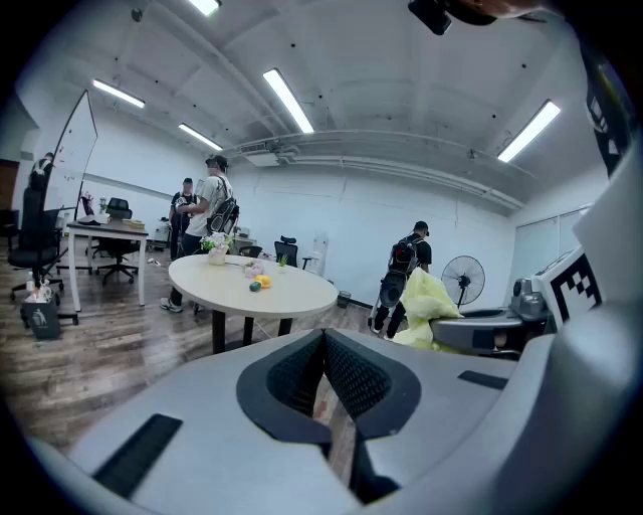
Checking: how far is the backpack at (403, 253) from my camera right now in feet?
6.3 ft
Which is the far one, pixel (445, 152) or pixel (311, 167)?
pixel (311, 167)
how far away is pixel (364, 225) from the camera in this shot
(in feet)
10.6 ft
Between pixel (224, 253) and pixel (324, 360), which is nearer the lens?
pixel (324, 360)
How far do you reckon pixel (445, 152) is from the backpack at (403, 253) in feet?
8.3 ft
